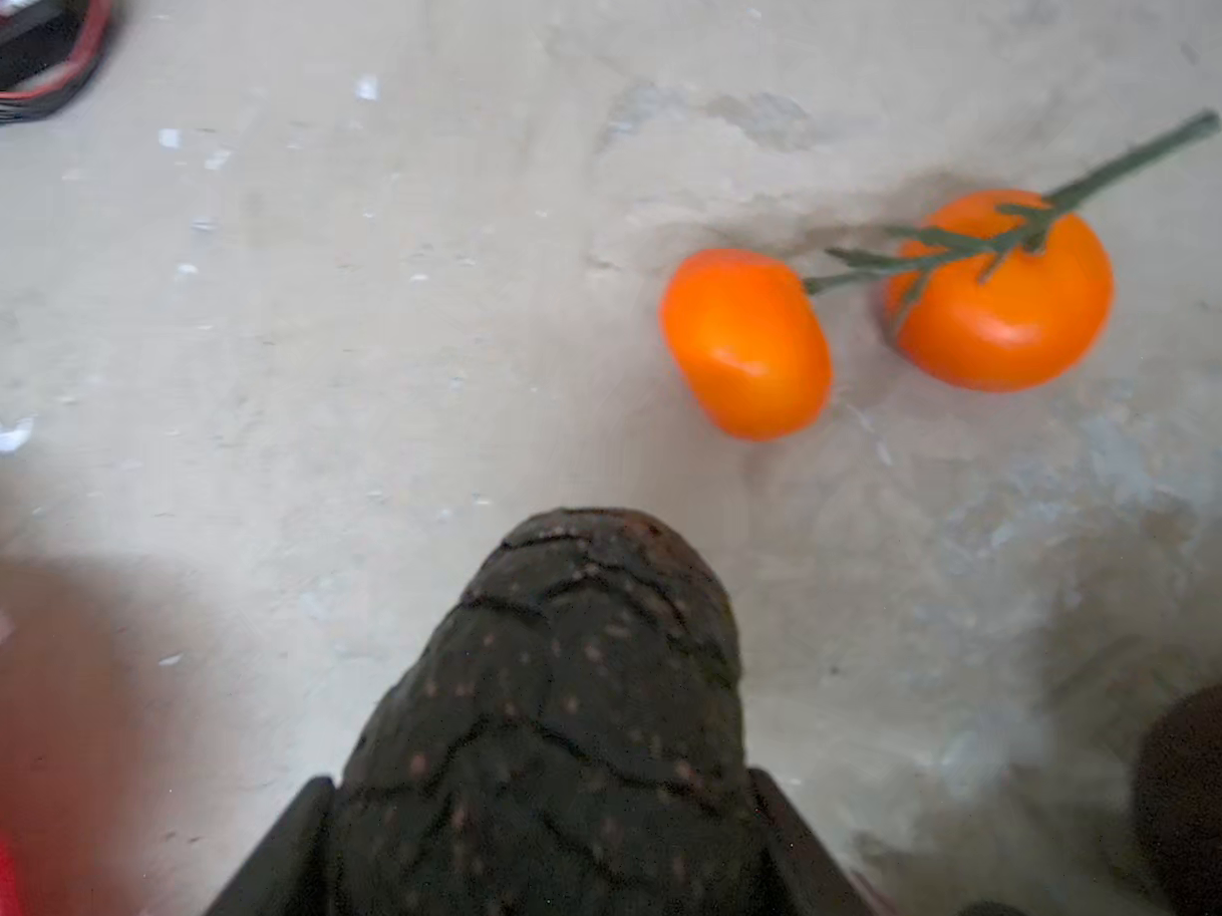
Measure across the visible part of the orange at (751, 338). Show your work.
True span ≈ 2.9 cm
Endpoints: (680, 368), (814, 314)
Span in pixels = √((814 − 680)² + (368 − 314)²) = 144 px
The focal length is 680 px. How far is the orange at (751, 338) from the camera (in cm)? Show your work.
Depth = focal length × true span / span in pixels = 680 × 2.9 / 144 = 13.7 cm
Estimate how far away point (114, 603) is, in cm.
19.6
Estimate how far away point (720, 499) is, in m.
0.171
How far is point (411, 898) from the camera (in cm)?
6.5
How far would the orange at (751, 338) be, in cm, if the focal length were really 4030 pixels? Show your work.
Depth = focal length × true span / span in pixels = 4030 × 2.9 / 144 = 81.2 cm
